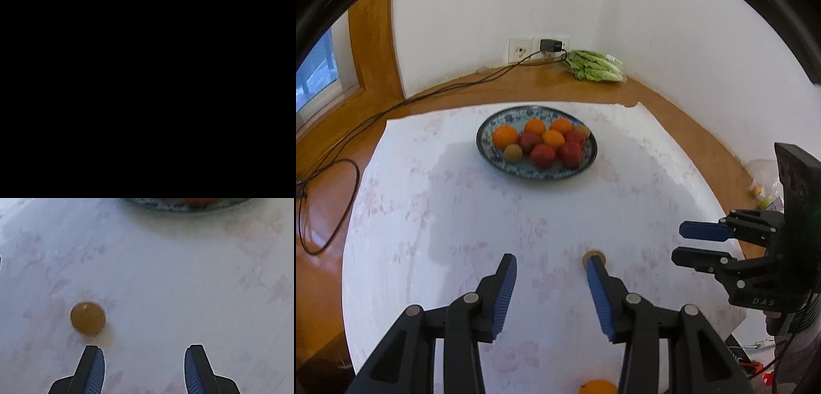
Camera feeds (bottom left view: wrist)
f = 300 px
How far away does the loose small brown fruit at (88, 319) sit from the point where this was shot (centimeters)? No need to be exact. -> Around 19 cm.
